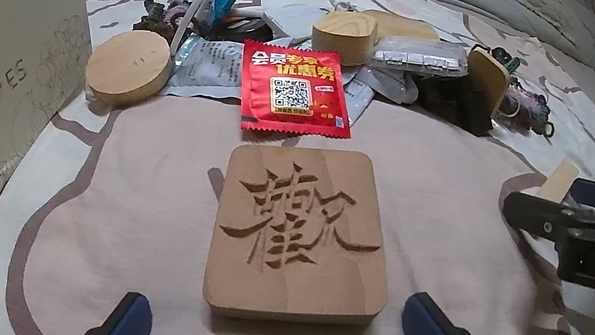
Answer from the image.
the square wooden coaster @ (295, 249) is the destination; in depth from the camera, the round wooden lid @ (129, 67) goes closer
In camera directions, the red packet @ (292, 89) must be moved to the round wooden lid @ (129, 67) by 0.113 m left, 0.033 m up and 0.018 m forward.
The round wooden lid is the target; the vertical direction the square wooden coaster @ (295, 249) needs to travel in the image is up.
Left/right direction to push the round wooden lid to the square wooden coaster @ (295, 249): right.
